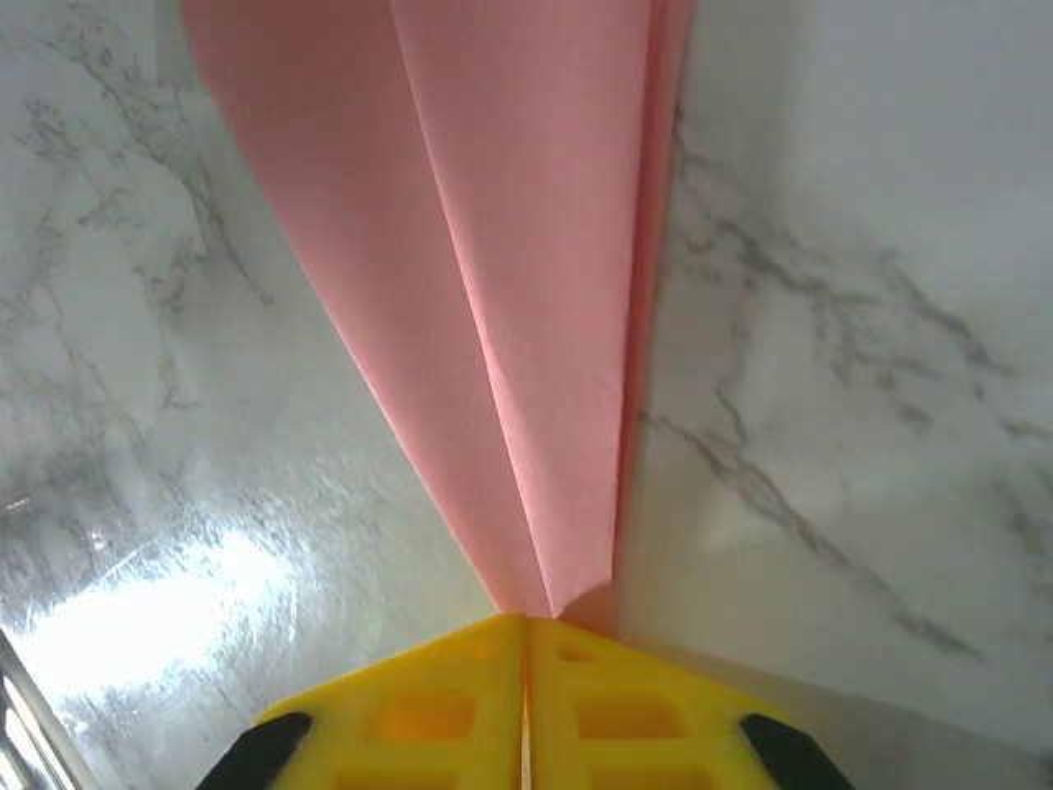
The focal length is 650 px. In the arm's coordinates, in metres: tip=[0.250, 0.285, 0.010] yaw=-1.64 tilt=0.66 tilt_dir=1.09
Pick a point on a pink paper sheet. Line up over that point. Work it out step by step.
Pink paper sheet: at (458, 157)
Going straight down, the gripper lands at: (536, 645)
Error right in the image: about -0.012 m
Error up in the image: about 0.068 m
Image right, in the arm's axes = (cos(yaw), sin(yaw)) = (cos(-1.64), sin(-1.64)) = (-0.069, -0.998)
Image up, in the arm's axes = (-sin(yaw), cos(yaw)) = (0.998, -0.069)
Move = error right * image right + error up * image up = -0.012 * (-0.069, -0.998) + 0.068 * (0.998, -0.069) = (0.069, 0.007) m
New position = tip + move = (0.250, 0.285) + (0.069, 0.007) = (0.319, 0.292) m
Distance to move = sqrt(0.069^2 + 0.007^2) = 0.069 m
Lined up already (within 0.02 m)? 0.069 >= 0.02, so no
